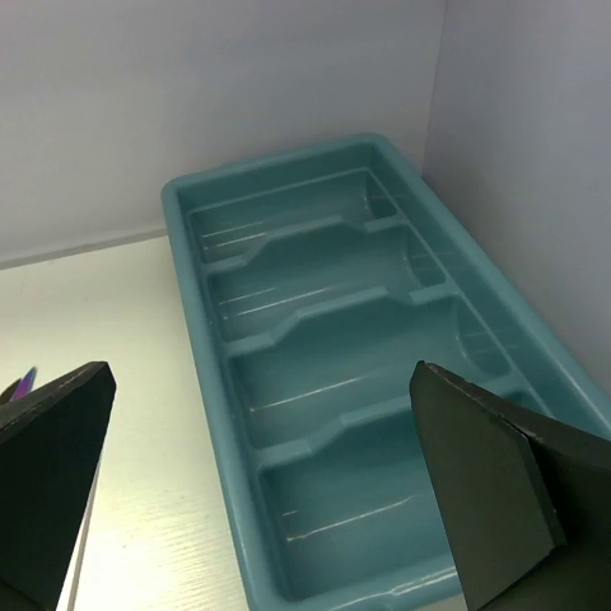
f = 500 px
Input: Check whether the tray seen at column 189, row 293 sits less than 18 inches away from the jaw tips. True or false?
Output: True.
